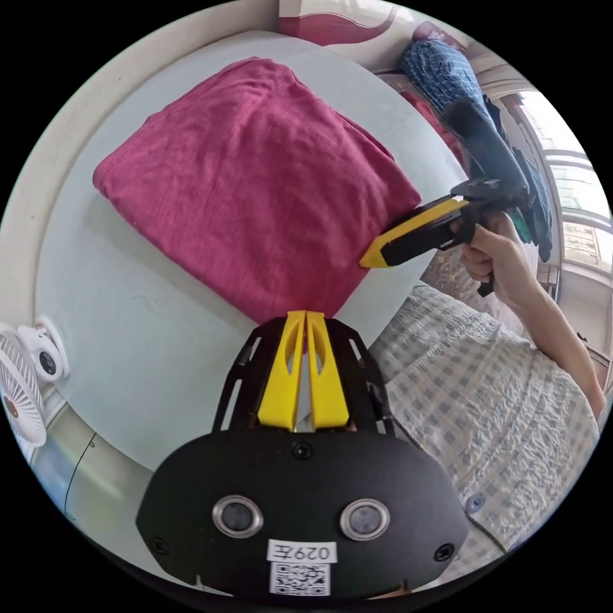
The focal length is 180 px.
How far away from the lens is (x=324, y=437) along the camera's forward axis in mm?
50
